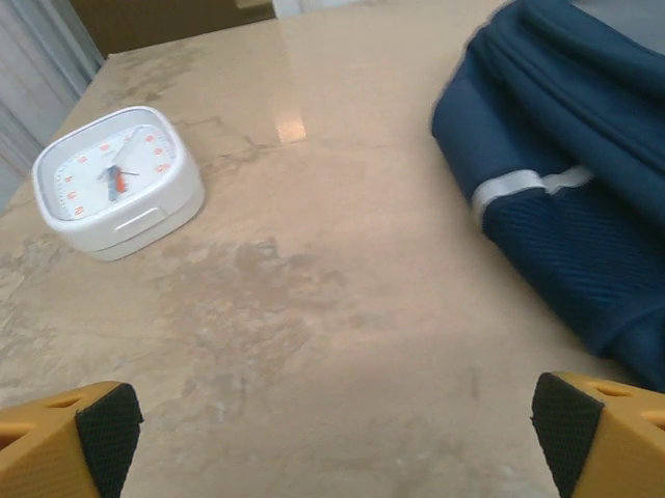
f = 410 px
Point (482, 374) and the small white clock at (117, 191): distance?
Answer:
8.8in.
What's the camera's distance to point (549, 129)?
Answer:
7.7in.
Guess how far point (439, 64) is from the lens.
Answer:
13.1in.
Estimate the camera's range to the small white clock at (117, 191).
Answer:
9.6in.
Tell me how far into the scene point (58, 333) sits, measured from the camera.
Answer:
8.9in.
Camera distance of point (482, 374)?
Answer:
6.6in.
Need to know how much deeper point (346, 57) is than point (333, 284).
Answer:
6.2in.
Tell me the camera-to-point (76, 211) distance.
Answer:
9.3in.
